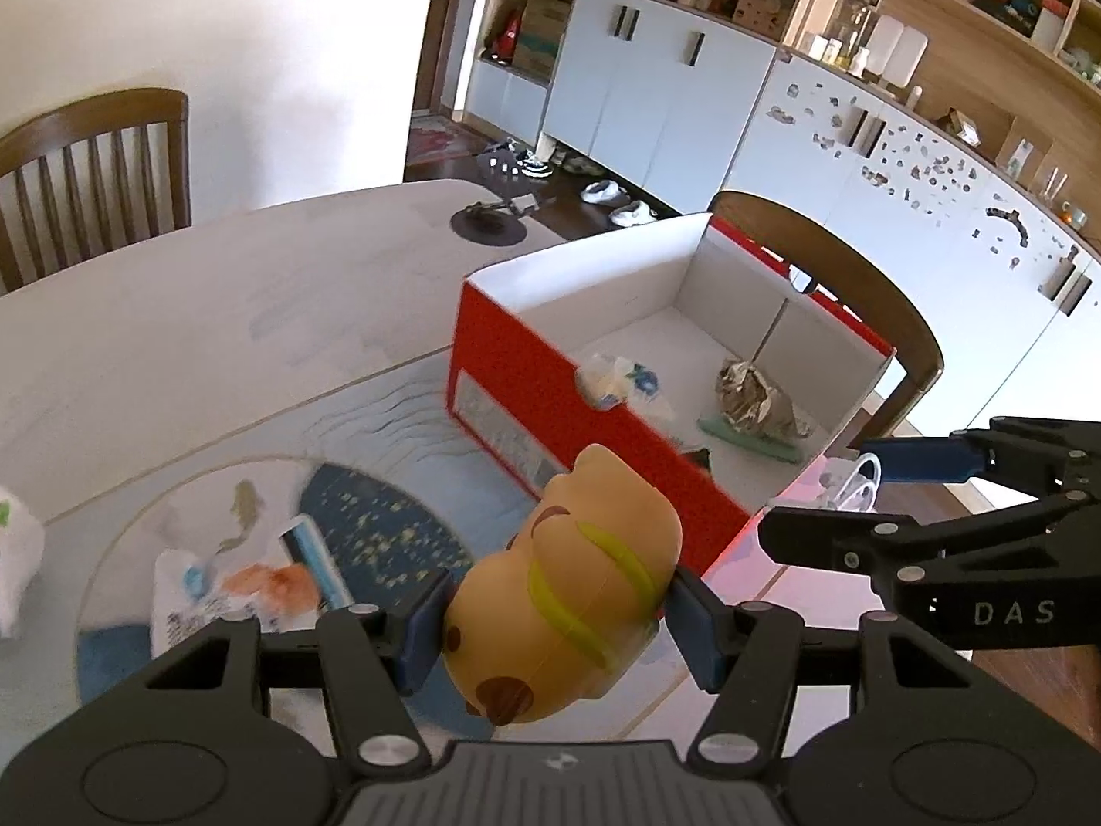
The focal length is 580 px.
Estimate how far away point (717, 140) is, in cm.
185.9
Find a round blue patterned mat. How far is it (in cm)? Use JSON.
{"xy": [381, 513], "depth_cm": 33.0}
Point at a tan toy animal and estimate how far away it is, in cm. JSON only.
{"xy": [565, 584], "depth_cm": 12.1}
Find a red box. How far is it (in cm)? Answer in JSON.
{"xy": [504, 390], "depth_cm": 33.8}
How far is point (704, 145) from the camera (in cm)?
191.1
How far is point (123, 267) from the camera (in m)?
0.41
